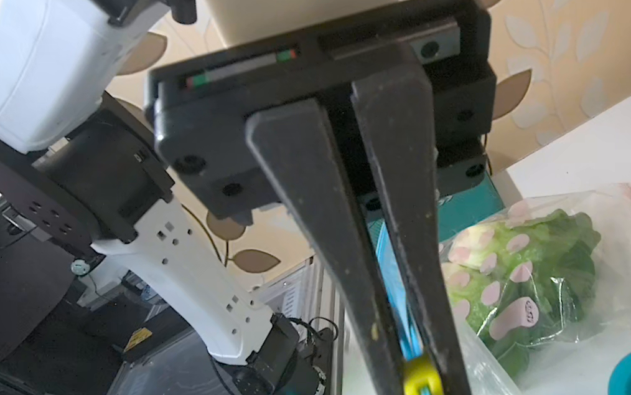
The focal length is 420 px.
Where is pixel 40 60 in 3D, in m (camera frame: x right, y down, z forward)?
(-0.162, -0.079, 0.315)

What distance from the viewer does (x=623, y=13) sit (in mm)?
589

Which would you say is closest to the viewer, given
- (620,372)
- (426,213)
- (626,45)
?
(426,213)

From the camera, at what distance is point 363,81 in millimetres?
121

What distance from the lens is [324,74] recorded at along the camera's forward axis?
12.3cm

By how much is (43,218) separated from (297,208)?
1.157ft

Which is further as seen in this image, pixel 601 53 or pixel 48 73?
pixel 601 53

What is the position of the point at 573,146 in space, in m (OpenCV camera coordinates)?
(0.411, -0.078, 0.594)

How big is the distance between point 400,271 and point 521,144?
0.708 metres

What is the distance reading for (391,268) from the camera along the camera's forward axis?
0.129m

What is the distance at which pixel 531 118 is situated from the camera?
0.692 m

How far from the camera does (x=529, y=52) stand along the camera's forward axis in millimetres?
640

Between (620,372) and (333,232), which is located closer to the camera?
(333,232)

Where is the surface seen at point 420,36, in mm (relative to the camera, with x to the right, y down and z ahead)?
(34, -48, 129)

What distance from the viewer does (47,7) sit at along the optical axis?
285 mm

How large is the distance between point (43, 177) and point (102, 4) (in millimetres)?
166

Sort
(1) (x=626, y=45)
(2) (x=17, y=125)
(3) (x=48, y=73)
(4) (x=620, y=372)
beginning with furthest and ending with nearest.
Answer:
(1) (x=626, y=45)
(2) (x=17, y=125)
(3) (x=48, y=73)
(4) (x=620, y=372)

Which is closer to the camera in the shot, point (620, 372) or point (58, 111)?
point (620, 372)

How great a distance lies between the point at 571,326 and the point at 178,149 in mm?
376

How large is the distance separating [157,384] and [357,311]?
92.9cm

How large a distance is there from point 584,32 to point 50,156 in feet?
2.335

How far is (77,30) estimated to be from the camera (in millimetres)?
286

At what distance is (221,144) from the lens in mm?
132
